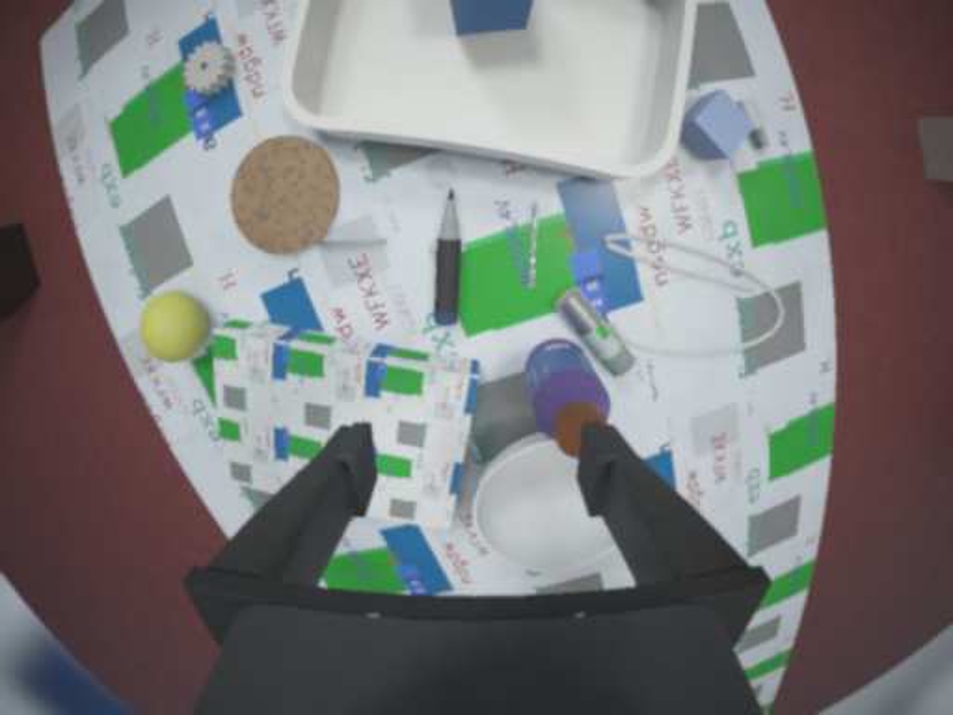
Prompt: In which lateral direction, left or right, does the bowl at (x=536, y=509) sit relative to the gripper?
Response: right

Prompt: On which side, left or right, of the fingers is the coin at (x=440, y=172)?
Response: left

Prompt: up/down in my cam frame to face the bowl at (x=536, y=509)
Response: down

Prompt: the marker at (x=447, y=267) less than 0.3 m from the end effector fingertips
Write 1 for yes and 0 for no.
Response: 1

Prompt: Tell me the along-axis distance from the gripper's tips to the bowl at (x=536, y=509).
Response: 0.186 m

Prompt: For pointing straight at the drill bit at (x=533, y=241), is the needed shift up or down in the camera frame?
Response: up

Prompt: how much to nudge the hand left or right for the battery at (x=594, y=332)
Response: right: 0.081 m

